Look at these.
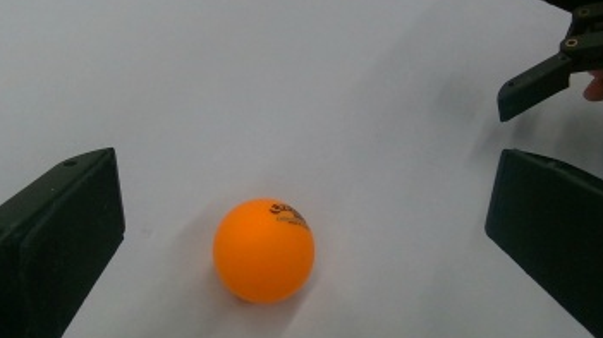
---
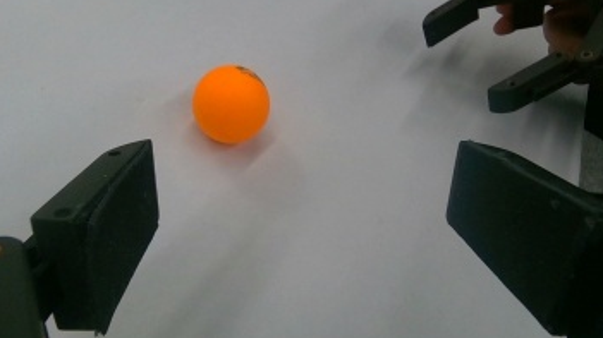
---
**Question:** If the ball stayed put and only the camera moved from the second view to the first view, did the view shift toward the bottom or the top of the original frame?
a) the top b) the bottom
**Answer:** a

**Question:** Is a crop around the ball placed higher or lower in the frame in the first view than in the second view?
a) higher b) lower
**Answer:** b

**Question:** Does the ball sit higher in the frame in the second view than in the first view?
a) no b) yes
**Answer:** b

